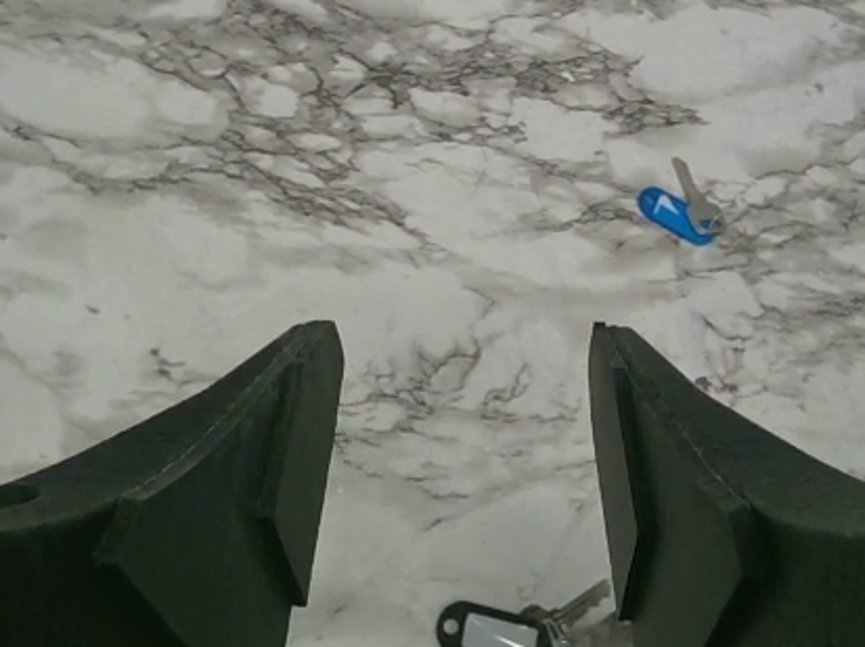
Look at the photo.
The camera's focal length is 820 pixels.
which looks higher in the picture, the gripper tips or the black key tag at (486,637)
The gripper tips

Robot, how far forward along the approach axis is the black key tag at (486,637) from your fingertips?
Approximately 1.1 centimeters

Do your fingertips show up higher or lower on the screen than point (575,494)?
Higher

